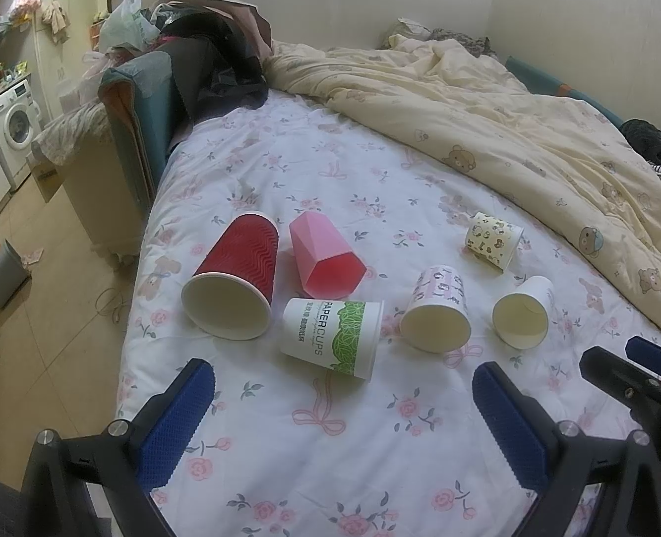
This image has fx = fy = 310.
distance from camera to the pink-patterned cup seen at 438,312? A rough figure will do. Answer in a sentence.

The depth is 10 inches.

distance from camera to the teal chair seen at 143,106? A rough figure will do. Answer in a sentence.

The depth is 14 inches.

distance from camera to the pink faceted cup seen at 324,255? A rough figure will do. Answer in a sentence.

The depth is 11 inches.

